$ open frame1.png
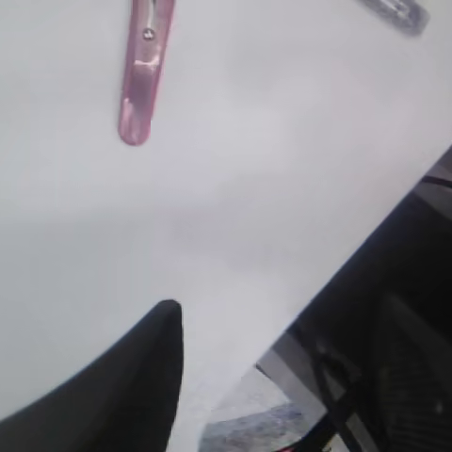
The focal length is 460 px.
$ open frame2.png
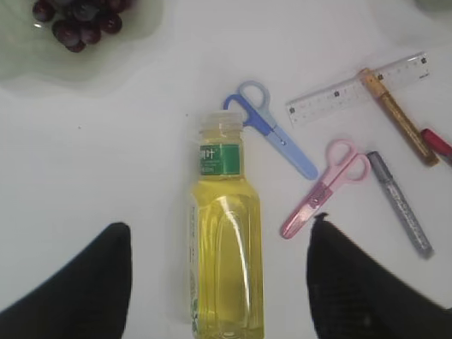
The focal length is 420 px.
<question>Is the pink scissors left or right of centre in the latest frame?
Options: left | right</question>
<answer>right</answer>
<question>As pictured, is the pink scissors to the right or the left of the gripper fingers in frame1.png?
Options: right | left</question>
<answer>left</answer>
